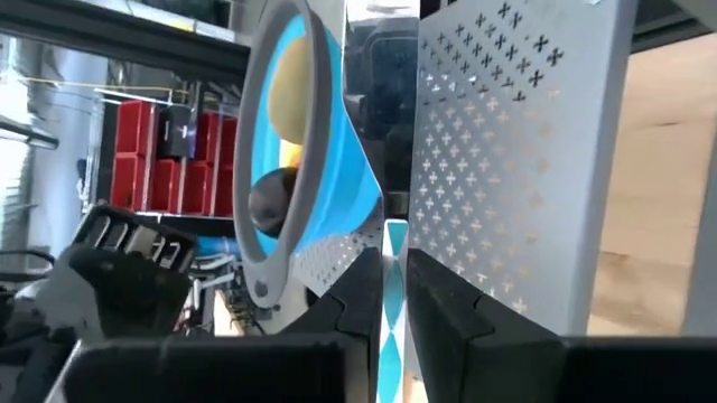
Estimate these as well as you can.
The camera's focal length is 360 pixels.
Prompt: Please report the distance between the lens and the black ball at pixel column 269, row 200. I need it in centimeters. Number only.
Response: 27

Prompt: Tell me the distance from the viewpoint to the bowl at pixel column 335, row 168. I need it in centimeters. Number only.
Response: 21

Prompt: Which object lies further away from the lens, pixel column 169, row 281 or the thin white-and-blue stick at pixel column 391, row 269?
Response: pixel column 169, row 281

Prompt: Pixel column 118, row 87 or pixel column 326, row 350, which one's closer?
Response: pixel column 326, row 350

Prompt: Which of these is closer to the viewer: pixel column 111, row 327 or pixel column 366, row 312?
Response: pixel column 366, row 312

Prompt: What's the distance to pixel column 694, row 223 from the camera position, in centimeters? Number only.
Response: 23

Prompt: Estimate the distance from the camera to pixel column 631, row 218. I need it in centimeters. Number only.
Response: 26

